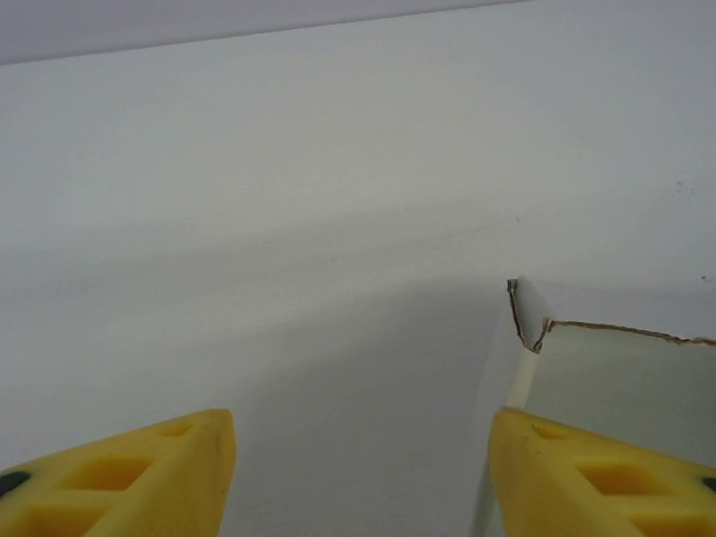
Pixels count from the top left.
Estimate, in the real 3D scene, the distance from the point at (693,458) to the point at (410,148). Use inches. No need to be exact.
9

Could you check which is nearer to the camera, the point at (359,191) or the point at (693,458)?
point at (693,458)

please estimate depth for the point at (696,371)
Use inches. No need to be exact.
8

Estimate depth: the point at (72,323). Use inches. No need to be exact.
8

